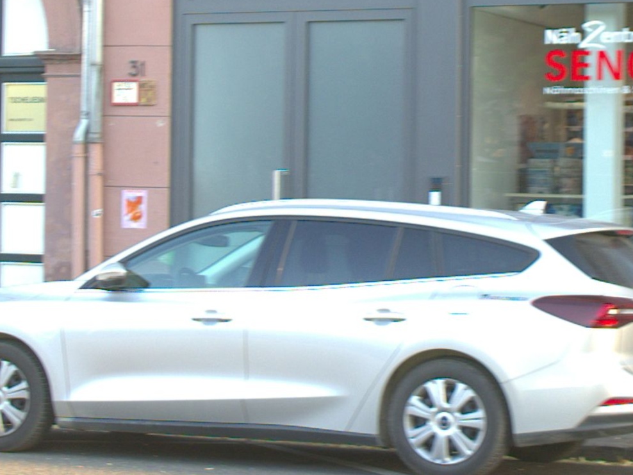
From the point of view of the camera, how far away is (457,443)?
451 inches

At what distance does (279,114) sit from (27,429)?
5044 mm

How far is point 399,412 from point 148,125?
6.13 meters

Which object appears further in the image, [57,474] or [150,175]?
[150,175]

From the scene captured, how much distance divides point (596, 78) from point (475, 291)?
4.66 m

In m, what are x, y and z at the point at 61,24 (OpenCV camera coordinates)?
(-2.07, -1.72, 17.81)

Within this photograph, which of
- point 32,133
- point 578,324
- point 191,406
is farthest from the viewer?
point 32,133

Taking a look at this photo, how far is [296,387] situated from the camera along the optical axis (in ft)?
38.7

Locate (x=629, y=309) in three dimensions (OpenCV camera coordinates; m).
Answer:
(1.59, 0.36, 11.24)

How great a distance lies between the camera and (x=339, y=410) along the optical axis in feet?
38.3

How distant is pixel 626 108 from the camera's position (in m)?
15.9

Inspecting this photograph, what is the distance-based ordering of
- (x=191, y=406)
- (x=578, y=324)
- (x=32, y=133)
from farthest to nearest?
(x=32, y=133)
(x=191, y=406)
(x=578, y=324)

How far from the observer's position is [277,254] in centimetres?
1351

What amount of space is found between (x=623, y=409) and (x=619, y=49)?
5.02 m

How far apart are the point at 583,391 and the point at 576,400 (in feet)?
0.20

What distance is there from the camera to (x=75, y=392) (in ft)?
40.3

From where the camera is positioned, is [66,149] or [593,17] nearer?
[66,149]

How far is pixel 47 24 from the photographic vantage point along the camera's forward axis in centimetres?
1794

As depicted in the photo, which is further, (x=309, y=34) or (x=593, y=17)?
(x=593, y=17)

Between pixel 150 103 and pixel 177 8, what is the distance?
775 mm

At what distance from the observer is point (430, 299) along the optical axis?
11.5 meters

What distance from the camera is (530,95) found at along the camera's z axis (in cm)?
1798

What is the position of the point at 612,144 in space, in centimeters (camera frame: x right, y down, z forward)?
(214, -67, 1594)
